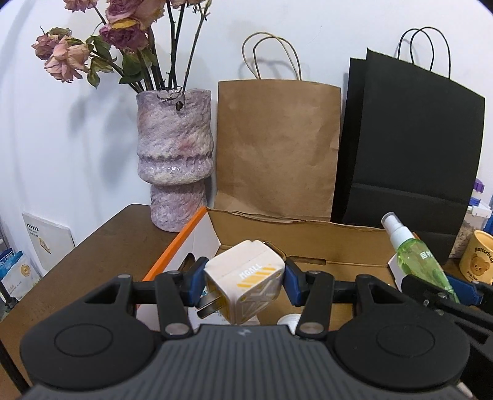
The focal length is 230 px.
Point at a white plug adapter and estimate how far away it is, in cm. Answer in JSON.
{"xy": [245, 285], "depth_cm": 11.6}
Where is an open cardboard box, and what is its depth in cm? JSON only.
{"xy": [308, 243], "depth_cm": 32.8}
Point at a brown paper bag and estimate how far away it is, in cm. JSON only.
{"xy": [277, 148], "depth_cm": 34.8}
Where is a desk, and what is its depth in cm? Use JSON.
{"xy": [108, 246], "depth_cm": 33.5}
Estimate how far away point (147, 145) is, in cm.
31.7
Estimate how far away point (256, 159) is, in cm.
36.4
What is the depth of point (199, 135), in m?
0.34
